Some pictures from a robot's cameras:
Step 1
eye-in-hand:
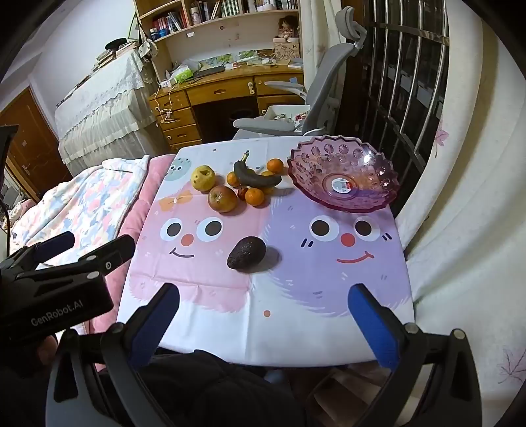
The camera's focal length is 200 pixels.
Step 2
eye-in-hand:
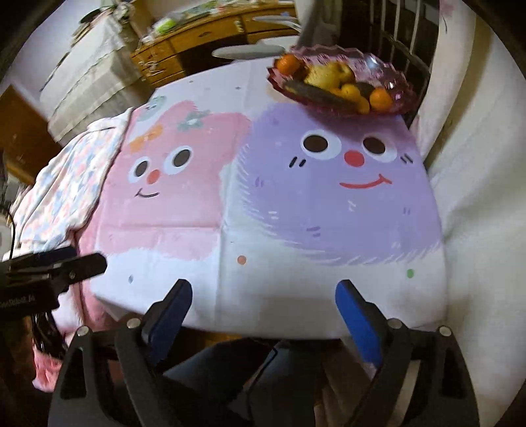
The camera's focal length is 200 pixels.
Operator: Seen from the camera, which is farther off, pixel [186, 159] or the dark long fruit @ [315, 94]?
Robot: pixel [186, 159]
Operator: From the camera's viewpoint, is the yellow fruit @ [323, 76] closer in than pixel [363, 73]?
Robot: Yep
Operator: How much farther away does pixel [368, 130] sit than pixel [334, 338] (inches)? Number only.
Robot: 3.0
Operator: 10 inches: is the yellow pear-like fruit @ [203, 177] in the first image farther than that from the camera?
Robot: Yep
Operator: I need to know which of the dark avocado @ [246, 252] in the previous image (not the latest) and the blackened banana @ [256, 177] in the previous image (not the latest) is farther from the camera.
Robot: blackened banana
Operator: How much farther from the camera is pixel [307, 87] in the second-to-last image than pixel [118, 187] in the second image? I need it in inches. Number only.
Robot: 22.8
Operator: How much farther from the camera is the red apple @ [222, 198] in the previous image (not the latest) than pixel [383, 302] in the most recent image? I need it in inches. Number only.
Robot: 9.4
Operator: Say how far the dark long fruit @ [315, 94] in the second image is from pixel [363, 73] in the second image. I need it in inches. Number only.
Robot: 8.3
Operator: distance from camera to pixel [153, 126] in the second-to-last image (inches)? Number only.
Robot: 54.0
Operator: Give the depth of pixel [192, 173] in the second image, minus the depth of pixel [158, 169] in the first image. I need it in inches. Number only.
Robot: -20.0
